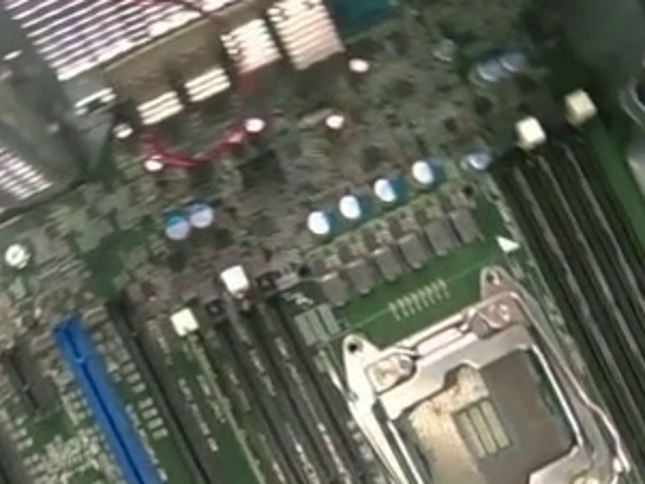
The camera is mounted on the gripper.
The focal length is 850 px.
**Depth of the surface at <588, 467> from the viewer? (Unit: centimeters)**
30

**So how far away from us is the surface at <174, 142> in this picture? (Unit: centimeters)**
31

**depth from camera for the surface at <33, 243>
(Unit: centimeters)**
30

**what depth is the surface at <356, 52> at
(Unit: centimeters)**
32

